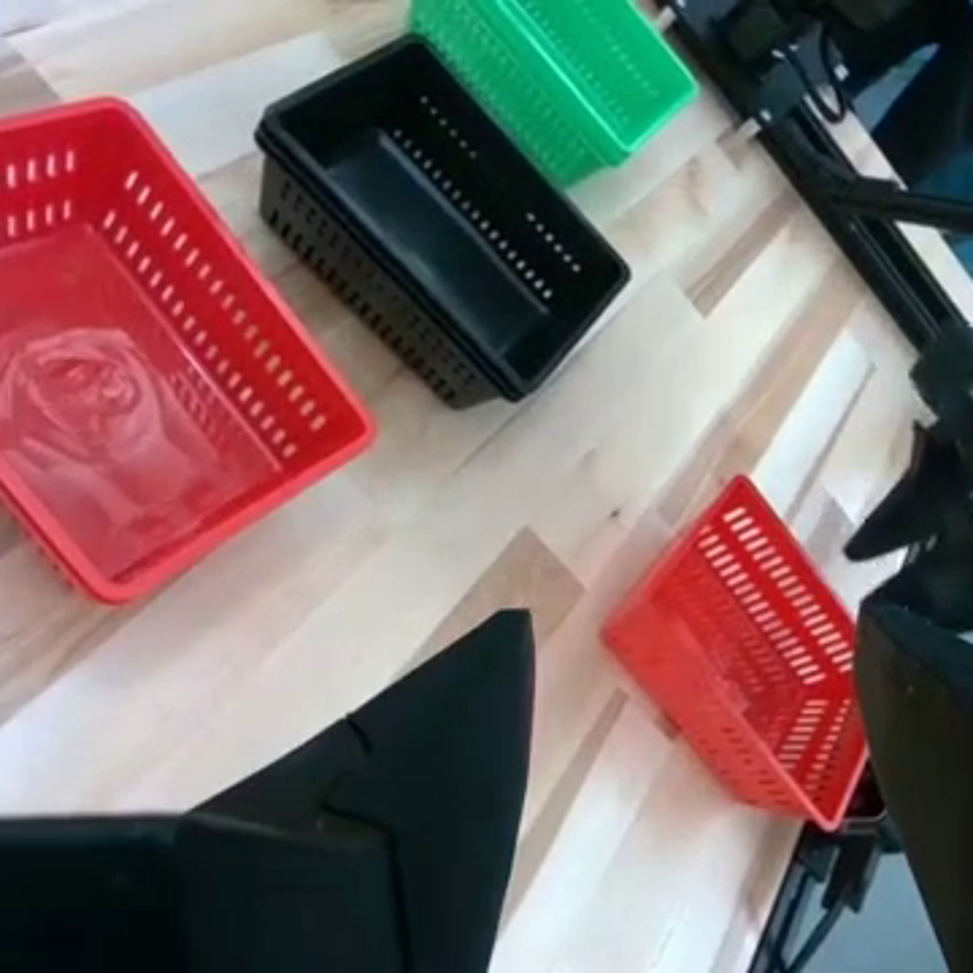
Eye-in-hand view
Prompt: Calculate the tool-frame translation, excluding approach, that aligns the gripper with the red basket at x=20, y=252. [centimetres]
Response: Left 23.7 centimetres / up 3.0 centimetres.

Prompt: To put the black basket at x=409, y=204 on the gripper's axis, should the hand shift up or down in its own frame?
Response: Up.

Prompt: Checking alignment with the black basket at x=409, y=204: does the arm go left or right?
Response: Left.

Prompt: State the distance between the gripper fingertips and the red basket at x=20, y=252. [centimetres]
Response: 34.3 centimetres.

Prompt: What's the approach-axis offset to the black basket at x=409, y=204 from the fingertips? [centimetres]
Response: 38.3 centimetres.

